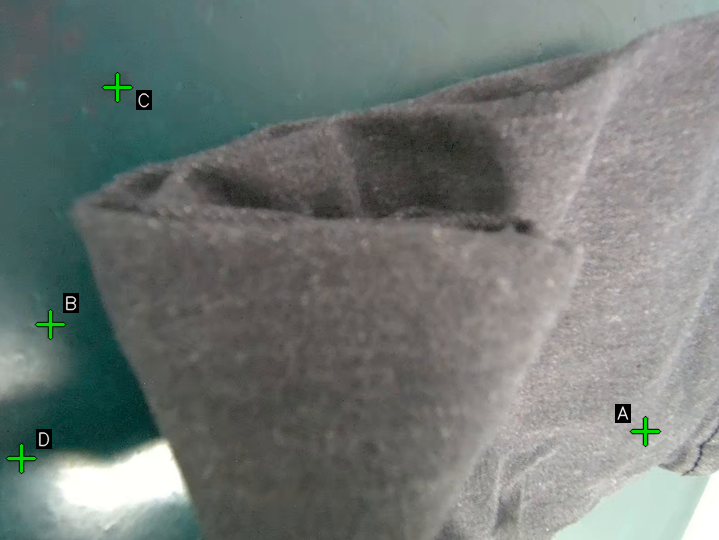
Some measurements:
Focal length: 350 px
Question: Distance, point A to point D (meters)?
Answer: 0.267 m

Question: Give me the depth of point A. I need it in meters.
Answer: 0.204 m

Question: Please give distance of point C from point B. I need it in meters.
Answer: 0.048 m

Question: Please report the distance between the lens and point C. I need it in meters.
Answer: 0.065 m

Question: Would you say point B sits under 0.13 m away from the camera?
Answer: yes

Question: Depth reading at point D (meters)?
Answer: 0.072 m

